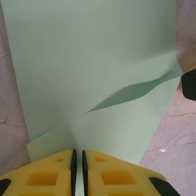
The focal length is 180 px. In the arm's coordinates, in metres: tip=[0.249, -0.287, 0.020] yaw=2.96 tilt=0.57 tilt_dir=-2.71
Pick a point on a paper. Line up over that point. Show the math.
Paper: at (89, 47)
Going straight down, the gripper lands at: (77, 157)
Error right in the image ≈ 0.006 m
Error up in the image ≈ 0.055 m
Image right, in the arm's axes = (cos(yaw), sin(yaw)) = (cos(2.96), sin(2.96)) = (-0.984, 0.181)
Image up, in the arm's axes = (-sin(yaw), cos(yaw)) = (-0.181, -0.984)
Move = error right * image right + error up * image up = 0.006 * (-0.984, 0.181) + 0.055 * (-0.181, -0.984) = (-0.016, -0.053) m
New position = tip + move = (0.249, -0.287) + (-0.016, -0.053) = (0.233, -0.340) m
Distance to move = sqrt((-0.016)^2 + (-0.053)^2) = 0.055 m
Lined up to begin with (within 0.02 m)? 0.055 >= 0.02, so no
